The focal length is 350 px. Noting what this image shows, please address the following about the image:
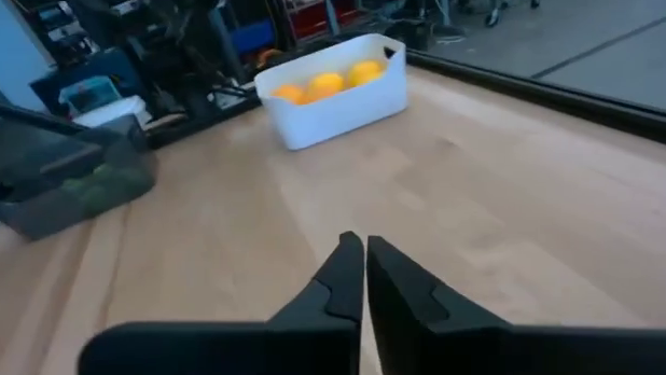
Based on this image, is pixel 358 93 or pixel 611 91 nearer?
pixel 358 93

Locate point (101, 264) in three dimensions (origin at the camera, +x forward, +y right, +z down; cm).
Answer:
(37.5, -24.9, 8.3)

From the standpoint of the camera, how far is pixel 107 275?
357mm

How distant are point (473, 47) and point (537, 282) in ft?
8.816

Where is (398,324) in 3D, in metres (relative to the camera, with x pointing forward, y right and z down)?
(0.075, 0.014, 0.029)

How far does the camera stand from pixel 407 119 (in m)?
0.456

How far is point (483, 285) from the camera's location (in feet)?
0.761

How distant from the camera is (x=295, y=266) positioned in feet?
0.963

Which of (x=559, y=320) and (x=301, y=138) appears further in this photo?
(x=301, y=138)

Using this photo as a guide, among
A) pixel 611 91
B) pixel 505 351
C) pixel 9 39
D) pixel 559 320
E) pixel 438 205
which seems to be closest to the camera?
pixel 505 351

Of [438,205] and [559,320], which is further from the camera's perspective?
[438,205]

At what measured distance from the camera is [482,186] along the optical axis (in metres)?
0.311

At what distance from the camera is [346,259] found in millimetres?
85

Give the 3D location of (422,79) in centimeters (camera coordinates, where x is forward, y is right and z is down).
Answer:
(55.4, 14.2, -17.1)

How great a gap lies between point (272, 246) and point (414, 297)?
0.882 feet

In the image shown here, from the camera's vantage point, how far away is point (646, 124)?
0.985ft

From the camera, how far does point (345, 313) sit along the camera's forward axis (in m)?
0.060

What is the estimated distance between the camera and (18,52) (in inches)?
101.95

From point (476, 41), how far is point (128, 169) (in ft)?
9.100

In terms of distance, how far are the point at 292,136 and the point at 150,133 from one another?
0.337 metres

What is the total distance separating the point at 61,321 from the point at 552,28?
3.021 meters

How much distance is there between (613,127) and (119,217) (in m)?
0.567

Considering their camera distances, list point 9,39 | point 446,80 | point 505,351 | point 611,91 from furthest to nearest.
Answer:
point 9,39
point 611,91
point 446,80
point 505,351
